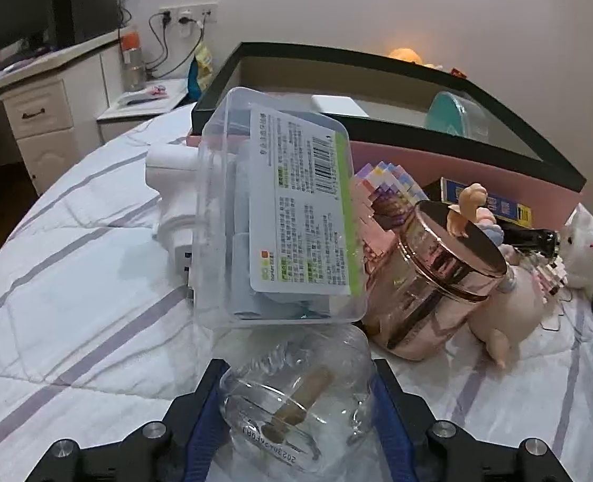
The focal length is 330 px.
How far does the spot at (265, 67) lie from the point of view of this shot? (in cm)
Roughly 33.3 centimetres.
Can you estimate how far the spot at (98, 356) is from the spot at (166, 118)? (in cm)
Around 23.8 centimetres, point to point.
I'm trying to figure out if the spot at (179, 79) or the spot at (305, 161) is closer to the camera. Which?
I'd say the spot at (305, 161).
